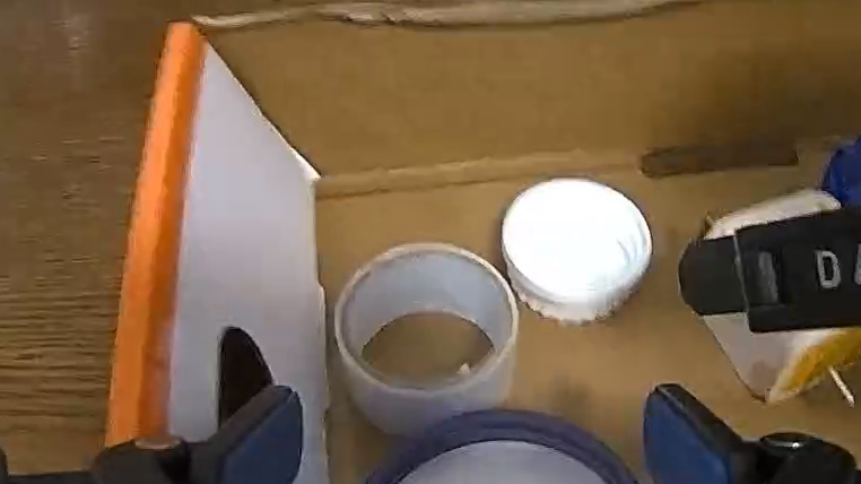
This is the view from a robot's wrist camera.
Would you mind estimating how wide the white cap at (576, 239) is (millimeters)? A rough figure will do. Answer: 40 mm.
